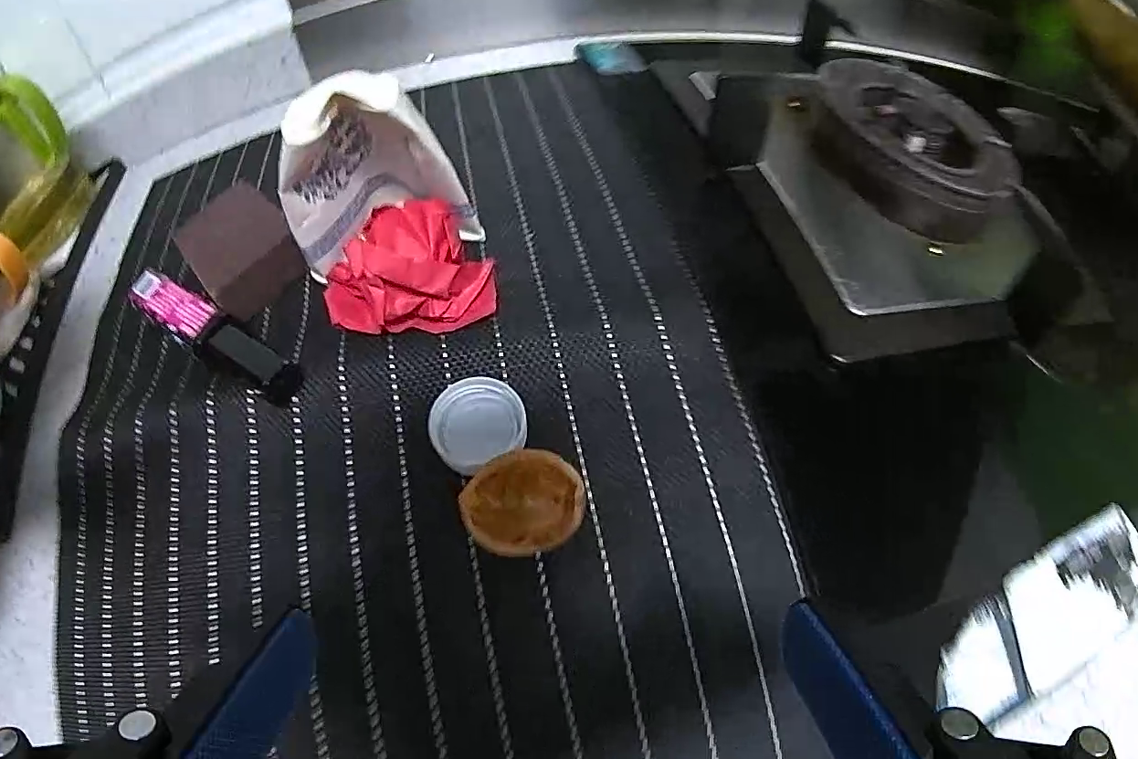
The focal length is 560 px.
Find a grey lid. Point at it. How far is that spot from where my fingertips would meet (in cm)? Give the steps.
Where the fingertips would meet: at (547, 604), depth ≈ 12.9 cm
Grey lid: at (478, 420), depth ≈ 18.6 cm
Ahead = object depth - fingertip depth = 18.6 - 12.9 = 5.7 cm
Right of the fingertips ≈ -2.3 cm
Down from the fingertips ≈ -4.6 cm
Total distance = √(ahead² + right² + down²) = √(5.7² + (-2.3)² + (-4.6)²) = 7.7 cm
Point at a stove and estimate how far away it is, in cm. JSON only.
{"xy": [899, 158], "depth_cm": 18.7}
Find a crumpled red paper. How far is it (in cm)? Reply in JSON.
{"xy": [413, 278], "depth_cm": 18.1}
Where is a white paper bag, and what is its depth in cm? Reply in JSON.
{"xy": [352, 158], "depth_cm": 19.0}
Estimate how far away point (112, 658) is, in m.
0.17
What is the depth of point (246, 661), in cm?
8.1
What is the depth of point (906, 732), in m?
0.06
